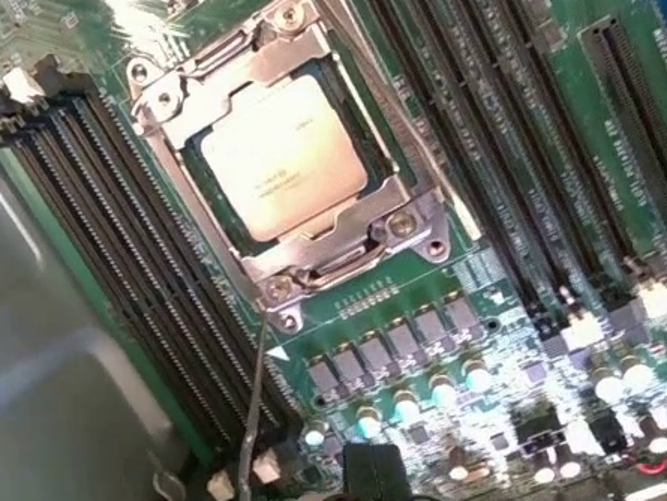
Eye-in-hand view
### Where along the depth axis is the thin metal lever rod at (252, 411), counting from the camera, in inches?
7.7

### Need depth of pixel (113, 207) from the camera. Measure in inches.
8.0

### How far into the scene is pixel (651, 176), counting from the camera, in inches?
6.9

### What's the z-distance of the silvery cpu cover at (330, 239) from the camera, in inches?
7.4

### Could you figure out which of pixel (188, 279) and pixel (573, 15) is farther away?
pixel (188, 279)

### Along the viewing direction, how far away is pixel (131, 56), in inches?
7.5

